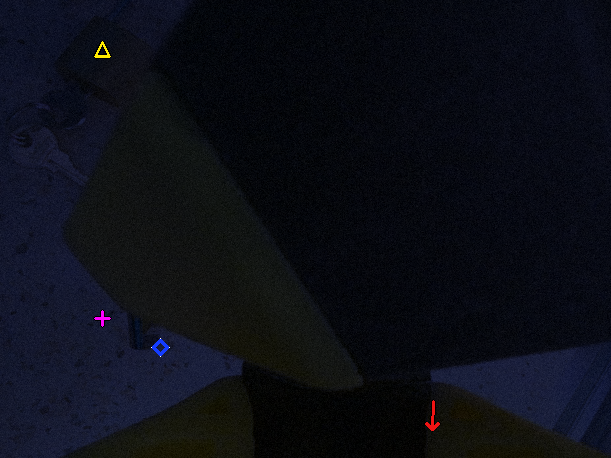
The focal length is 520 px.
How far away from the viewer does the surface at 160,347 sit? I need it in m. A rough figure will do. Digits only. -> 0.18
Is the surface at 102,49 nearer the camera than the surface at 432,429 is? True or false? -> false
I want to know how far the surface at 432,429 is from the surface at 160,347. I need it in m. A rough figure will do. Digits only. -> 0.13
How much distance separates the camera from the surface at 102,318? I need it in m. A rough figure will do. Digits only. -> 0.17
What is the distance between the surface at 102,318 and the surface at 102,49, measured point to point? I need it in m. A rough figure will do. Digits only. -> 0.09
